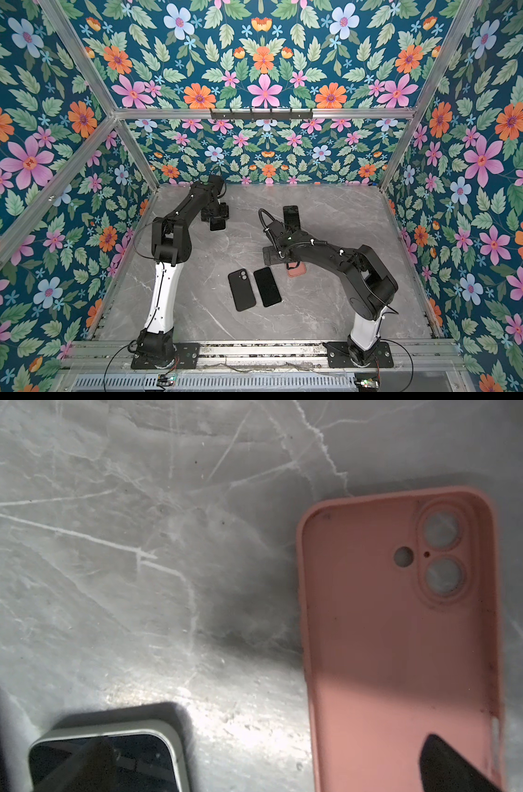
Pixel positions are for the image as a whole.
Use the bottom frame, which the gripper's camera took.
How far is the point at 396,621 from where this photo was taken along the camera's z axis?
5.12 inches

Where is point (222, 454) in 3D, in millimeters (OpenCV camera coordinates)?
(-16, -57, 130)

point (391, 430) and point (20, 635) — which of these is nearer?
point (391, 430)

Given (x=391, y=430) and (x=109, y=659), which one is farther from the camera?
(x=109, y=659)

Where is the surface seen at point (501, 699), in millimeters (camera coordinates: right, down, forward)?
(92, 37, 123)

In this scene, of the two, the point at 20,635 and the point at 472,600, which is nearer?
the point at 472,600

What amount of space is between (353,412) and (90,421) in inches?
4.47

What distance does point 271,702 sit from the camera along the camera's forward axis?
142 mm

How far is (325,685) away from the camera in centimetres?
13.7

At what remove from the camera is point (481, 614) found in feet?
0.411

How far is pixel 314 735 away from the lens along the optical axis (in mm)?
136

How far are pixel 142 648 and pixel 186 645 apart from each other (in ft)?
0.069

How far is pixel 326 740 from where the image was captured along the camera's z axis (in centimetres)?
14.0

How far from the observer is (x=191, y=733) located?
148 mm

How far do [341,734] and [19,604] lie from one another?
15.7 cm

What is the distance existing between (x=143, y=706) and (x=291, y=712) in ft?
0.225

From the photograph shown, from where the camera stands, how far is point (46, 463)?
0.451 ft
